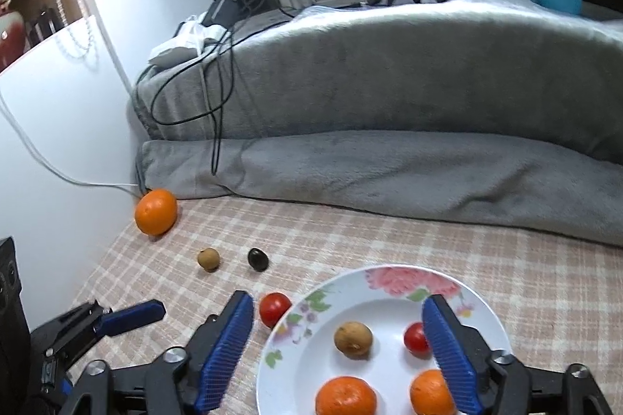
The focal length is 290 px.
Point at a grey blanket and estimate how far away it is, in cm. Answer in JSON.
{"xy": [457, 177], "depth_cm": 26.9}
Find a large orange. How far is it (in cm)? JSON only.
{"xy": [157, 207], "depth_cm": 37.2}
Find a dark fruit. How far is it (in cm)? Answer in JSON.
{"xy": [258, 261], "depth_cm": 29.6}
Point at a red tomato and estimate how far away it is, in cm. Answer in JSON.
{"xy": [274, 304], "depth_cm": 23.8}
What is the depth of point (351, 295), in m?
0.229
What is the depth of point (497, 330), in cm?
17.0
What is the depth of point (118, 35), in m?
0.354
